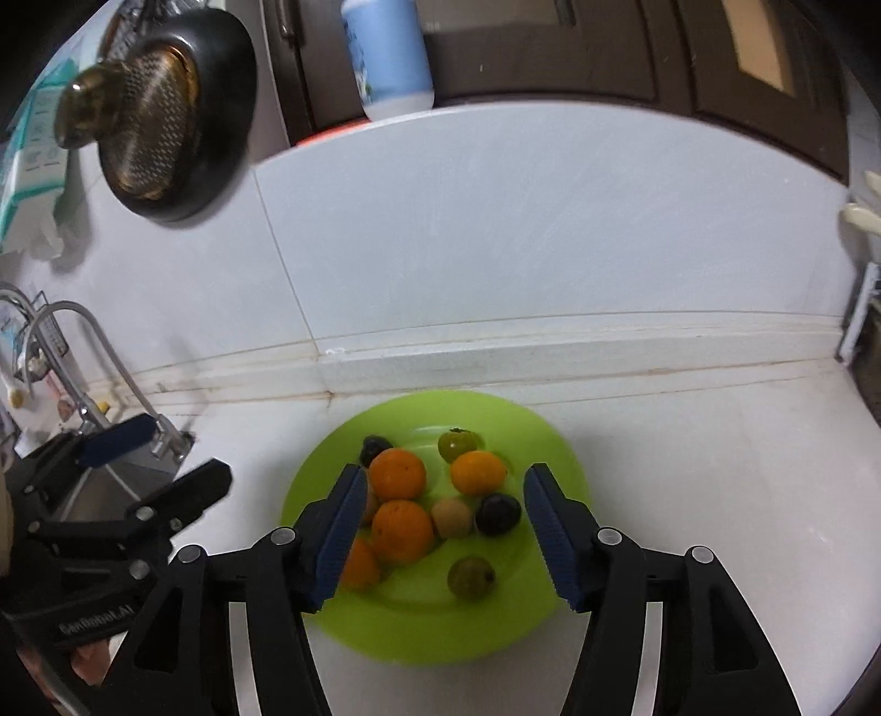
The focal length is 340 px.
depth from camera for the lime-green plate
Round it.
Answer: The distance from the camera to the lime-green plate comes out to 16 cm.
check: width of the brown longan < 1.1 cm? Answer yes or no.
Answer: no
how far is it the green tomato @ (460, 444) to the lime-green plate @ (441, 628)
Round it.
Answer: The green tomato and the lime-green plate sit about 13 cm from each other.
